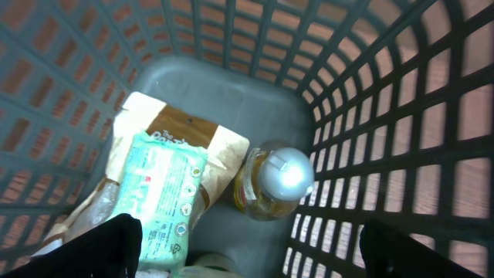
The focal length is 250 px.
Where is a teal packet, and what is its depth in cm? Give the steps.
Location: (165, 164)
Edges: (119, 196), (191, 211)
Apparent size = √((191 − 119)² + (211 − 196)²) = 74 px
True size ≈ 6.7 cm
Depth = focal length × true size / apparent size = 250 × 6.7 / 74 = 22.6 cm
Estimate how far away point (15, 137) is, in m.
0.178
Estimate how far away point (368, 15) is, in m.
0.193
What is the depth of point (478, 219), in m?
0.100
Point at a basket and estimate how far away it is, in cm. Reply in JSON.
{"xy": [352, 77], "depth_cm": 23.8}
